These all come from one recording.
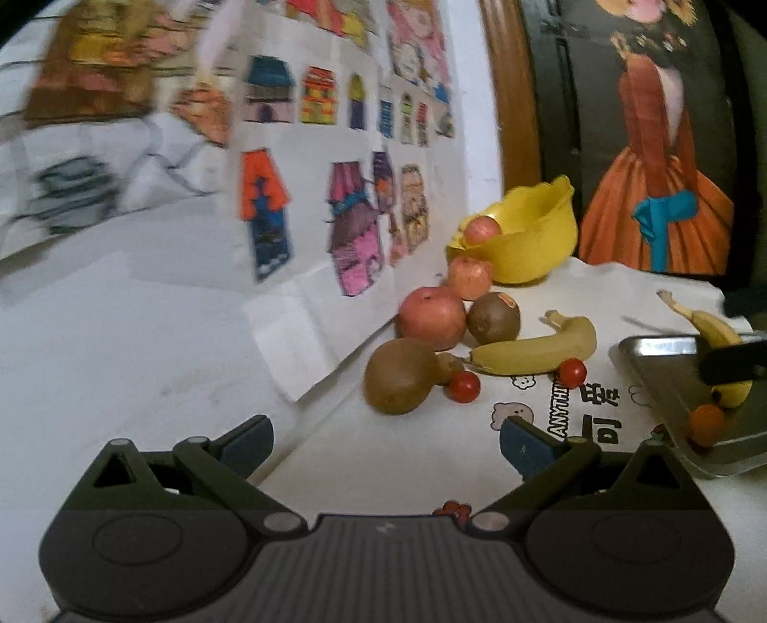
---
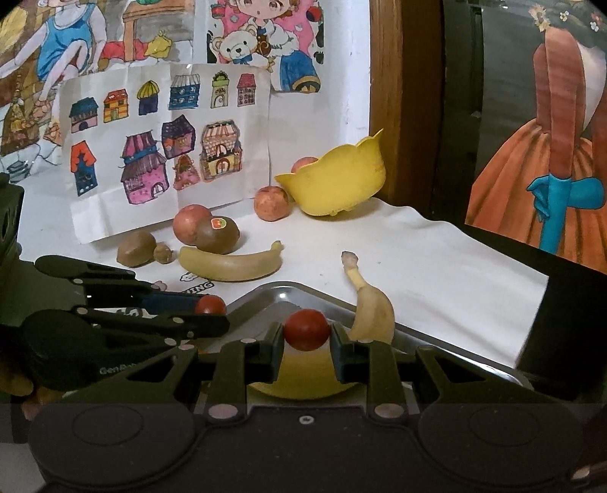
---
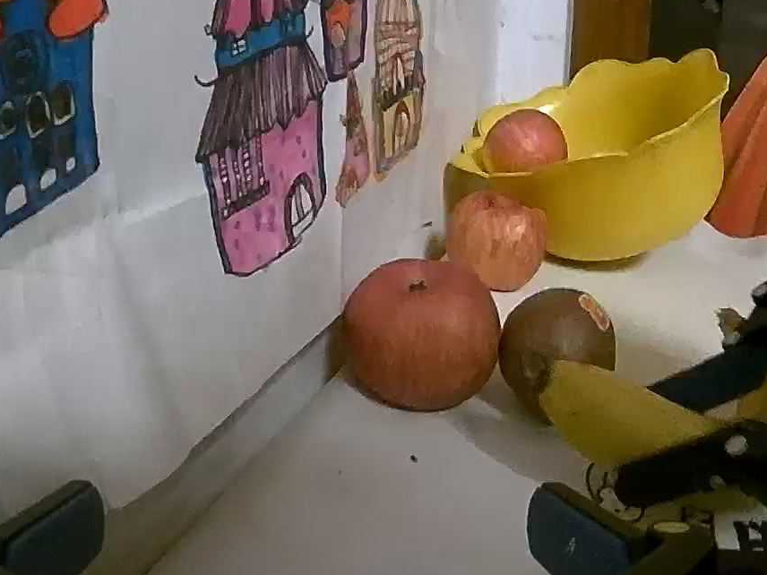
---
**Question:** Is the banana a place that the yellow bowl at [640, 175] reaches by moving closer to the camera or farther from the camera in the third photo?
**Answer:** closer

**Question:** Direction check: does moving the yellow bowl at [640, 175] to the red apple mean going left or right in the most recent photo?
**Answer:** left

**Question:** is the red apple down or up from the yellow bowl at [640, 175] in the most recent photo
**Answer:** down

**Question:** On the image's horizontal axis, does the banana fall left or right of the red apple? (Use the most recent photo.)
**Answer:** right

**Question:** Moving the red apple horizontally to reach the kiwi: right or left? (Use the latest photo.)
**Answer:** right

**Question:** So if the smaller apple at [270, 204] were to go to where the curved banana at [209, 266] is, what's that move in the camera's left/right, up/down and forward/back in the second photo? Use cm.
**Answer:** 5.8 to the left; 10.3 down; 14.3 back

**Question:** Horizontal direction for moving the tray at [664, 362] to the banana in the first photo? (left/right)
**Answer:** left

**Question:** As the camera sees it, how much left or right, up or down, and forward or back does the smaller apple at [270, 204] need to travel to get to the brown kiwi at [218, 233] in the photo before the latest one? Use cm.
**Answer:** 6.0 to the left; 6.0 down; 10.1 back

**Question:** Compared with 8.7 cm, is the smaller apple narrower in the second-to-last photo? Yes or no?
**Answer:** Yes

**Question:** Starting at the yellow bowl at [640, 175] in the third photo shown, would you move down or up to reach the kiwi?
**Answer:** down

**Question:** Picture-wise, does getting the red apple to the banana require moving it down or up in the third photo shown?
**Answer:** down

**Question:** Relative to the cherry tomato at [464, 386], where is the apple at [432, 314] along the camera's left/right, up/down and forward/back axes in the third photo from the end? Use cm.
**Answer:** 1.7 to the left; 5.8 up; 6.4 forward

